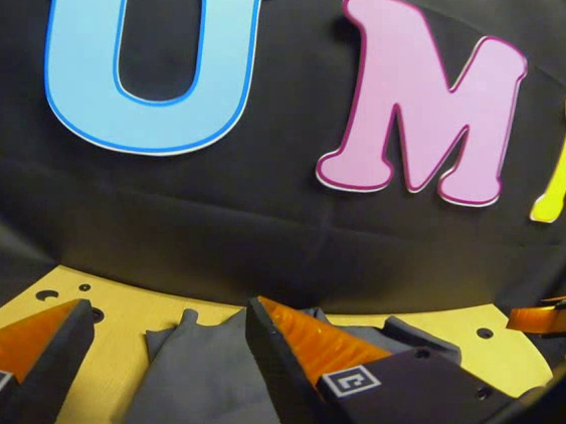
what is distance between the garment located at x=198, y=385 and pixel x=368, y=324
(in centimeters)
Estimated: 38.1 centimetres.

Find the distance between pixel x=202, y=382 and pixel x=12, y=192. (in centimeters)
Approximately 49.7 centimetres.

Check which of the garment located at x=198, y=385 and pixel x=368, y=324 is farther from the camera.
Pixel x=368, y=324 sits farther back.

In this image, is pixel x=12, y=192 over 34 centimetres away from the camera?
Yep

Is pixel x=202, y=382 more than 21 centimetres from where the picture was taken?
Yep

